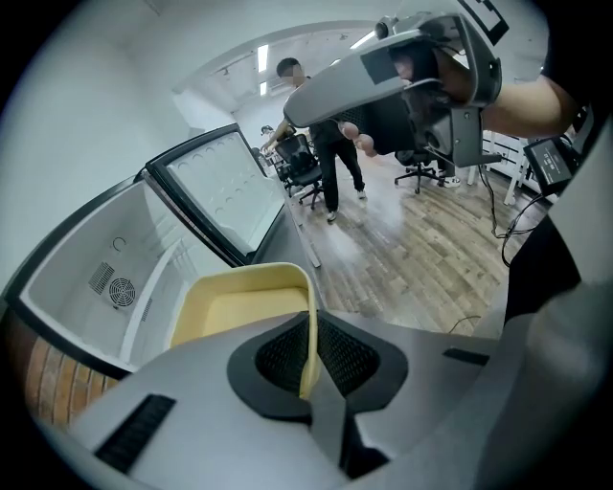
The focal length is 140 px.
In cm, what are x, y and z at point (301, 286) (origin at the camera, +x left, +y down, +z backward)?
(0.7, 4.7, -15.3)

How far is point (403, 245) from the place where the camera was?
1.205m

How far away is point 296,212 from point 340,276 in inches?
54.86

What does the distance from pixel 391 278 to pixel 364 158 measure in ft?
10.141

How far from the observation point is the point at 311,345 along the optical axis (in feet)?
0.315

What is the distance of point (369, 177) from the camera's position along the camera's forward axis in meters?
2.293

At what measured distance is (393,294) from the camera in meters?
0.974

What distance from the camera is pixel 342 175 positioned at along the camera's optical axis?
8.931ft

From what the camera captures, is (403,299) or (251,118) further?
(251,118)

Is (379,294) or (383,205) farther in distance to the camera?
(383,205)

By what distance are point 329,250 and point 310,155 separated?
166.8cm

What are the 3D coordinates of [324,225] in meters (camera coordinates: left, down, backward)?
(-0.210, -0.237, -1.847)

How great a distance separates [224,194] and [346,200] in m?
1.880

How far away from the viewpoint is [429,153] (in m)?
1.218

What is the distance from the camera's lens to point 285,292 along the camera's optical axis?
15.6 centimetres

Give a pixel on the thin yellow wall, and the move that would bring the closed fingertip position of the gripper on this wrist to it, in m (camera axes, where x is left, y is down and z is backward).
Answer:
[312,330], offset (0.004, 0.013, 0.010)

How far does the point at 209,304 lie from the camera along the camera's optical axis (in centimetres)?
16.5

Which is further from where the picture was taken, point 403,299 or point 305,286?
point 403,299
